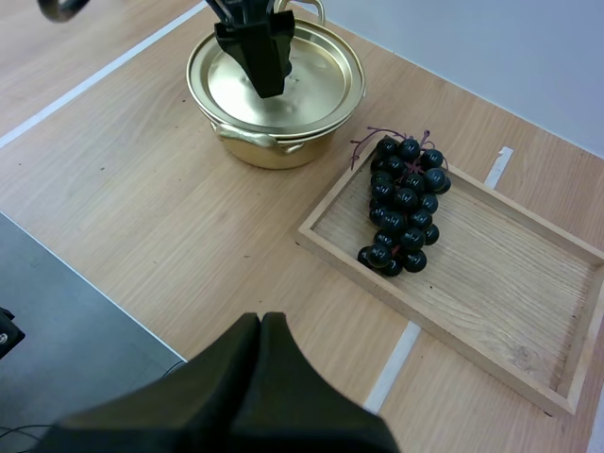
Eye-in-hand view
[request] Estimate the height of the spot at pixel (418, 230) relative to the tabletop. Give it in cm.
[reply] It's 5.6 cm up.
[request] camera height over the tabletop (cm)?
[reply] It's 31.9 cm up.
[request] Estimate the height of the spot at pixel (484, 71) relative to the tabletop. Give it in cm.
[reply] Its height is 3.1 cm.
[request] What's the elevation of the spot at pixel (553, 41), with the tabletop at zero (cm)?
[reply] Its height is 9.3 cm.
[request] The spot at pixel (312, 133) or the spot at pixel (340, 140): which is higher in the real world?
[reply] The spot at pixel (312, 133) is higher.
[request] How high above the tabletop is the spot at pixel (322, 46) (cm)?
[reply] Its height is 6.8 cm.
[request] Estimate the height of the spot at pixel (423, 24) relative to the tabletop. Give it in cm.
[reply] It's 5.1 cm up.
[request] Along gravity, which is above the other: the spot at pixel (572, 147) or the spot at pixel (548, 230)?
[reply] The spot at pixel (548, 230) is higher.
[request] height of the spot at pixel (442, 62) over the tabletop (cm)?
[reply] It's 1.8 cm up.
